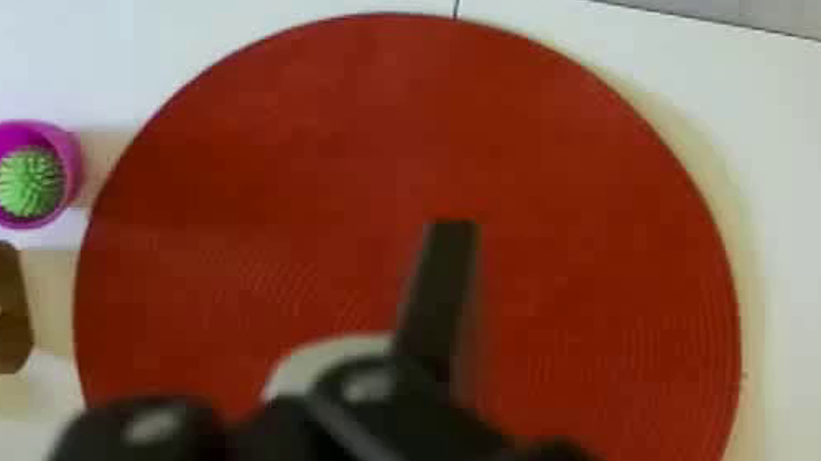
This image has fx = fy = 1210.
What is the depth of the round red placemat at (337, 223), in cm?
67.1
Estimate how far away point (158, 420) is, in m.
0.107
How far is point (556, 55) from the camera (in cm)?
64.6
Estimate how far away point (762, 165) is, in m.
0.652
